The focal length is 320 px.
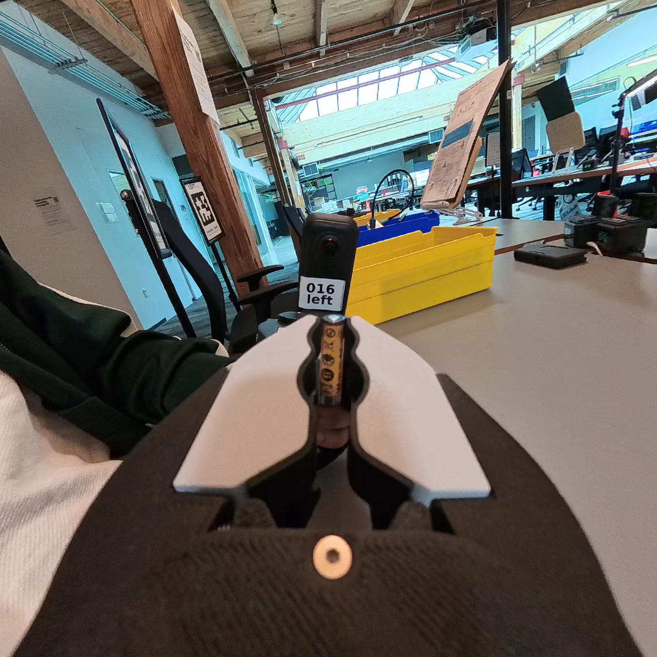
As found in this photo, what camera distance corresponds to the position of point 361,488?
0.244 ft

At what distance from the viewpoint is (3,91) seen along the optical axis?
3.12 m

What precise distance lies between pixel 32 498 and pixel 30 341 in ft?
0.51

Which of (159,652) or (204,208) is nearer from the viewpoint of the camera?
(159,652)

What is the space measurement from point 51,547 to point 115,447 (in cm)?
14.4

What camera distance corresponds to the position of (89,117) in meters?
4.01

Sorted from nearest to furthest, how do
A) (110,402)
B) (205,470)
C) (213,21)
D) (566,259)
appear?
(205,470) → (110,402) → (566,259) → (213,21)

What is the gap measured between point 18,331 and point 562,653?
0.41m

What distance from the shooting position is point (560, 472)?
0.695 ft

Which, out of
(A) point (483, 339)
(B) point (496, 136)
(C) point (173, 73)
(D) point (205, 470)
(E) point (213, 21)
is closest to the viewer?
(D) point (205, 470)

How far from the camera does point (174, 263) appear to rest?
5.08 m

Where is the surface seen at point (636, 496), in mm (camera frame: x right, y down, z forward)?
(186, 101, 185)

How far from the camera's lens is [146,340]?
1.251 feet

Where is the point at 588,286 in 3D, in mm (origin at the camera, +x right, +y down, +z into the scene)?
(392, -62, 473)

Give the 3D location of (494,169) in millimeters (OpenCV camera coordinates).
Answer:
(2086, -1976, 3986)

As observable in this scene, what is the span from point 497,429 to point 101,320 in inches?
16.24

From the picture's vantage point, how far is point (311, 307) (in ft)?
0.93

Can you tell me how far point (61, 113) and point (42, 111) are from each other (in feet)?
0.96

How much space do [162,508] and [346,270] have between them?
0.746 ft

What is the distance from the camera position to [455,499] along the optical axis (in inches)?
2.44

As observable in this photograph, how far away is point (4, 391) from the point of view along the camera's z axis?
248 mm

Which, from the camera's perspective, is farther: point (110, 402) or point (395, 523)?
point (110, 402)

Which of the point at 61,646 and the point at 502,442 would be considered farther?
the point at 502,442
